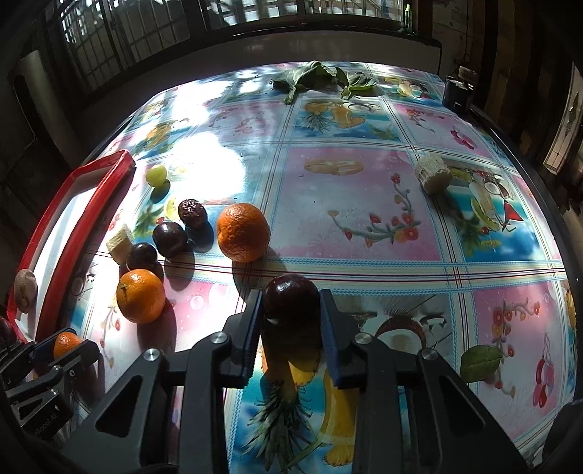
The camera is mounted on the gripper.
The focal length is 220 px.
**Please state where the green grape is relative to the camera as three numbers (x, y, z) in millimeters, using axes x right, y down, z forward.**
(-139, -70, 200)

